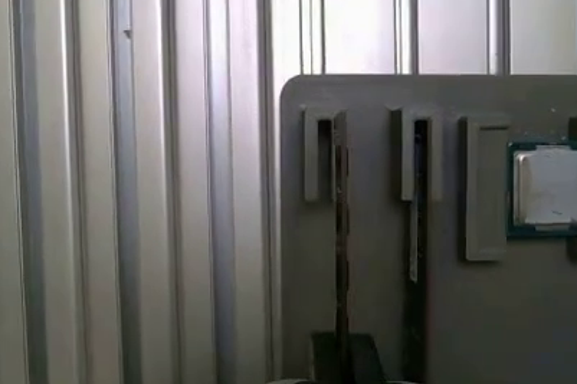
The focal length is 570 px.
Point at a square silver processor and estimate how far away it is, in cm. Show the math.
Position in the image: (553, 176)
Opposite edges: (553, 145), (553, 229)
Size in the image = 229 − 145 = 84 px
Actual size ≈ 3.3 cm
Distance = focal length × actual size / size in the image = 570 × 3.3 / 84 = 22.4 cm
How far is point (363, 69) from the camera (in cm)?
23.5
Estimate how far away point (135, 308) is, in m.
0.24
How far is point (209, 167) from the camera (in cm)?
23.6
